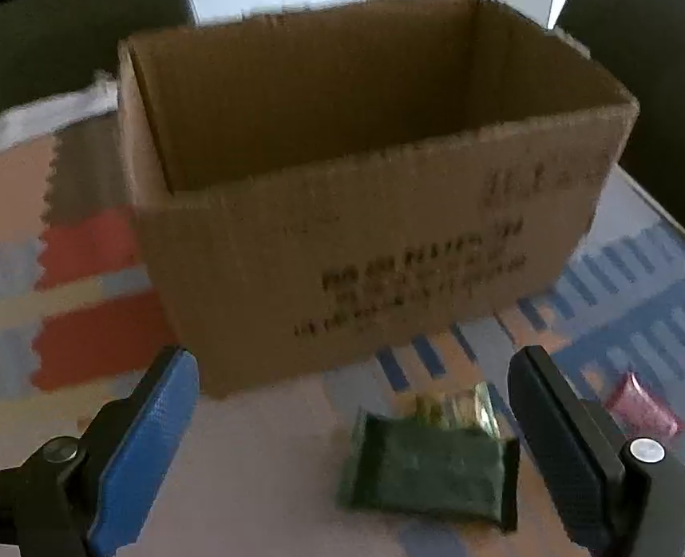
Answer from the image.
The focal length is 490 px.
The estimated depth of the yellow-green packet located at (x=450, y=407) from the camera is 25 centimeters.
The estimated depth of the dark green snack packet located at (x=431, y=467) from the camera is 22 centimeters.
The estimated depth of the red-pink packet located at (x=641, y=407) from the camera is 24 centimeters.
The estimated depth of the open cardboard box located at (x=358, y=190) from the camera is 17 centimeters.
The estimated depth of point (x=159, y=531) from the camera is 22 centimeters.
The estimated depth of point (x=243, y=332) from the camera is 22 centimeters.
